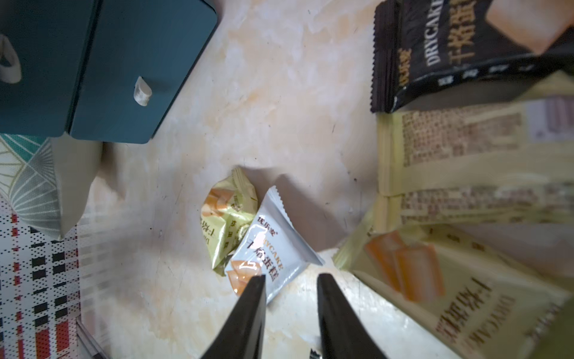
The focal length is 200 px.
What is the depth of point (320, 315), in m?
0.094
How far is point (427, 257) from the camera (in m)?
0.086
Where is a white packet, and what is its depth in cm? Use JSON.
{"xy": [273, 252], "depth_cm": 12.7}
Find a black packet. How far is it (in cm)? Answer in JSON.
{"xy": [465, 53], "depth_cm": 7.5}
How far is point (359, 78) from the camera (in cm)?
11.7
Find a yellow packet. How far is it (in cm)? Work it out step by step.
Location: (479, 299)
Opposite edges: (422, 325), (474, 240)
Size in pixels = √((474 − 422)² + (325 − 240)²) = 100 px
True size ≈ 4.0 cm
Depth = focal length × true size ÷ size in pixels = 200 × 4.0 ÷ 100 = 8.0 cm
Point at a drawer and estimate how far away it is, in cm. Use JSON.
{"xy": [150, 39], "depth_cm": 16.9}
